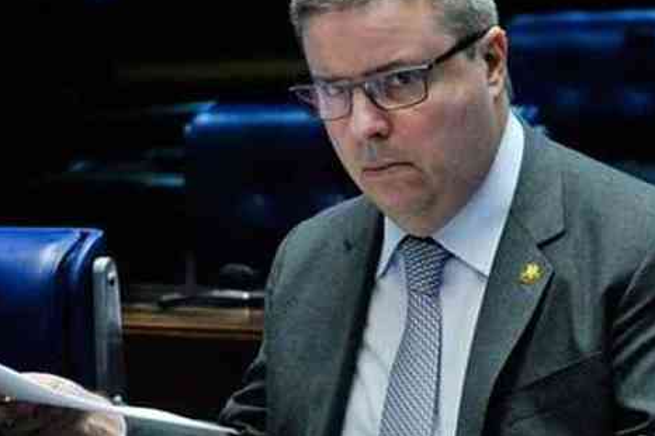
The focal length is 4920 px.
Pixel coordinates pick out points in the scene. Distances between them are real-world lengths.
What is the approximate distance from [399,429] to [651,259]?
0.39 meters

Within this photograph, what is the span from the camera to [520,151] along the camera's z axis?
20.3 feet

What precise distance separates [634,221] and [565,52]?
7.77 m

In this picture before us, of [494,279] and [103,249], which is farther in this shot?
[103,249]

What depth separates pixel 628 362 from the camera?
5725mm

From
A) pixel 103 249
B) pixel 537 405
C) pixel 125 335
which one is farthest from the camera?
pixel 125 335

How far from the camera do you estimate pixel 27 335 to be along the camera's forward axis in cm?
692

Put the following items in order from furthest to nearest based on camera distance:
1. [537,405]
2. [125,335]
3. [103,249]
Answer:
[125,335]
[103,249]
[537,405]

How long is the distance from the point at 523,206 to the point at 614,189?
0.38 ft

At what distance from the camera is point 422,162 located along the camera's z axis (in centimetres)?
591

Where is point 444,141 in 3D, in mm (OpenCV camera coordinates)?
(141, -92, 5917)

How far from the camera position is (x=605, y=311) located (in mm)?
5808

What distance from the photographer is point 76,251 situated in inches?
276

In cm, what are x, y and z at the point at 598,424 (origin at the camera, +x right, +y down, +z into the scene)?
(32, 24, 577)

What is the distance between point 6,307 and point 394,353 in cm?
98

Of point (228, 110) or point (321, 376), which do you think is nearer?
point (321, 376)

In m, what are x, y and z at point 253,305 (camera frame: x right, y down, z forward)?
(-0.15, 0.18, 10.08)

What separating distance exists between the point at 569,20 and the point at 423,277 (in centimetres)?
770

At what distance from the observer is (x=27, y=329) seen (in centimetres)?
692

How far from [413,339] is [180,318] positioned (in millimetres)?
3773

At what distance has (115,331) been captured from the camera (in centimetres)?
705

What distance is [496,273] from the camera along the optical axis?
5.97 meters

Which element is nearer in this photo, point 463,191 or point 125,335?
point 463,191
